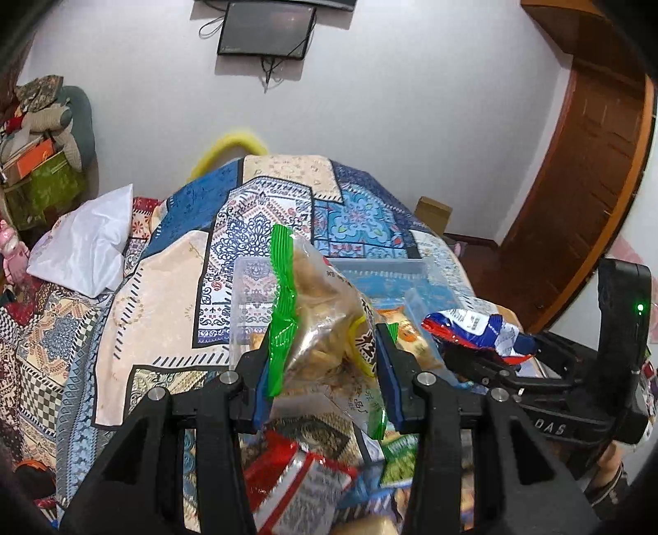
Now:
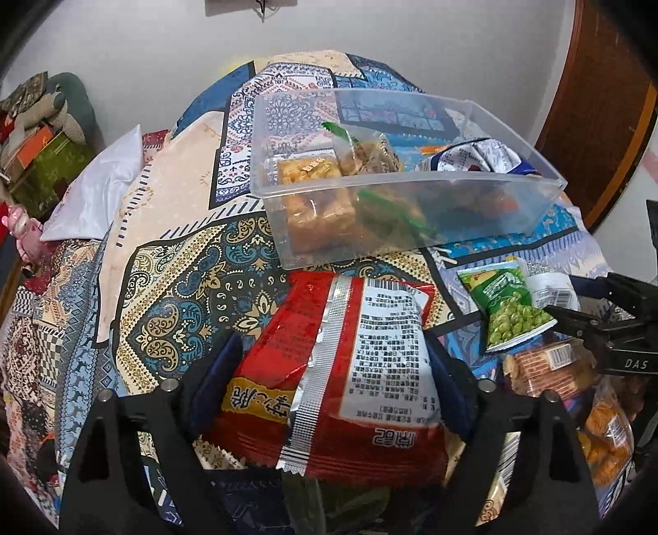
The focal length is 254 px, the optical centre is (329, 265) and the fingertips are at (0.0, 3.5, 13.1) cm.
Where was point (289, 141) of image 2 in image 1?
[261, 289]
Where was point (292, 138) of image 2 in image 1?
[264, 285]
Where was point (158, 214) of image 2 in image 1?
[149, 336]
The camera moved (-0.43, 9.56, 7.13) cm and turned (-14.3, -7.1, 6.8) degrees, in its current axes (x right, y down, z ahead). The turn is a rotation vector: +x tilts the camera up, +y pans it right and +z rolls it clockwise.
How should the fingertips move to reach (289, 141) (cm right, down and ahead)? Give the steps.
Match in image 1: (261, 289)
Lens distortion: too large to triangulate
Depth ~ 25.9 cm
Right of the camera ~ -4.5 cm
Down from the camera ~ -14.0 cm
Offset = (right, down, depth) - fingertips = (-4.5, -14.0, 25.9) - (0.0, 3.5, 13.1) = (-4.5, -17.5, 12.8) cm
Would closing now pinch that exact spot? no
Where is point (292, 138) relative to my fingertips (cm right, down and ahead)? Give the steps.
Match in image 1: (264, 285)
Lens distortion: too large to triangulate
Depth ~ 26.1 cm
Right of the camera ~ -4.3 cm
Down from the camera ~ -14.5 cm
Offset = (right, down, depth) - fingertips = (-4.3, -14.5, 26.1) - (0.0, 3.5, 13.1) = (-4.3, -18.0, 13.0) cm
Would closing now pinch that exact spot? no
